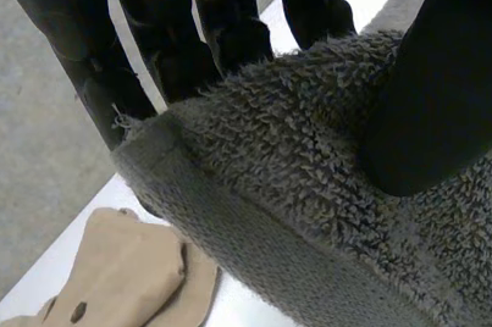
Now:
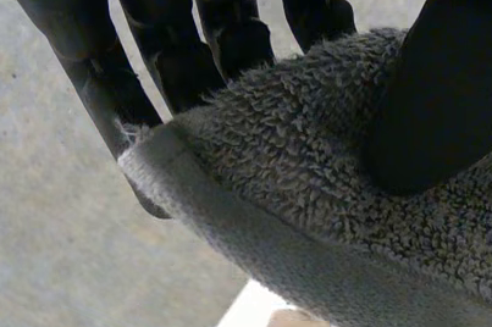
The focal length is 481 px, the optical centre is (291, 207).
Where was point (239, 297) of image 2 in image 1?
[85, 208]
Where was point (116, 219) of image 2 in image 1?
out of view
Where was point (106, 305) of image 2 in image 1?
out of view
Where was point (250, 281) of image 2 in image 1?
[99, 194]
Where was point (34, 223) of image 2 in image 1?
out of view
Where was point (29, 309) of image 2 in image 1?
out of view
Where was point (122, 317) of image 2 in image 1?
out of view
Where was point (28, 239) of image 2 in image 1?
out of view
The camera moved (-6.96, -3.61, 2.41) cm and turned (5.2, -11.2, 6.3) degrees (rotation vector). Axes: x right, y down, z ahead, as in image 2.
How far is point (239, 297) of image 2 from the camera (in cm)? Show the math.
Same point in image 1: (85, 208)
Lens distortion: small
Corrected for the turn = (85, 208) rotated by (-5.2, 11.2, -6.3) degrees = (191, 267)
Shift in x = 191 - 239 = -48 px
Pixels from centre = 191 - 291 = -100 px
Depth = (focal length * move right - pixels from centre * move ahead) / shift = (481 * (-6.96) - (-100) * 2.41) / (-48) = (-3347.76 - (-241)) / (-48) = -3106.76 / (-48) = 64.7 cm
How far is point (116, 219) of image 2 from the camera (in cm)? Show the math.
Same point in image 1: out of view, so can't triangulate
Depth by eye ~ 59.3 cm
